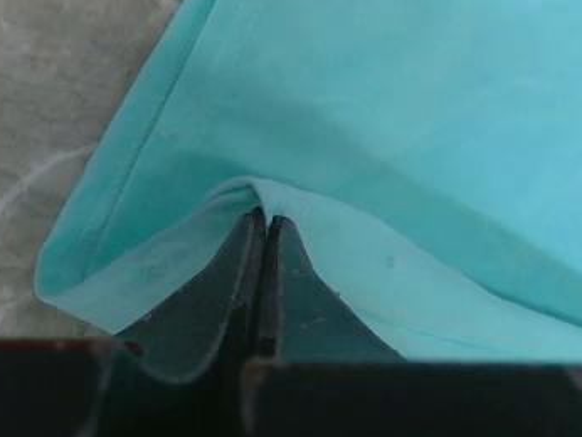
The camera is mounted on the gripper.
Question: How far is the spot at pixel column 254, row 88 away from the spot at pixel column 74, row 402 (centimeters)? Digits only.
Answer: 19.5

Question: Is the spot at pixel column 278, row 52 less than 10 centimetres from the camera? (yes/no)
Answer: no

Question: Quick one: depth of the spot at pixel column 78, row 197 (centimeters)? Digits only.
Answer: 20.7

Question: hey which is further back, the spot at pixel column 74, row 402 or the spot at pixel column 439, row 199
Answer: spot at pixel column 439, row 199

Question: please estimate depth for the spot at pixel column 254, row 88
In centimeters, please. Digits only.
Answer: 22.1

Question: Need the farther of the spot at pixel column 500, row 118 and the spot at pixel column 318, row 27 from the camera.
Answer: spot at pixel column 500, row 118

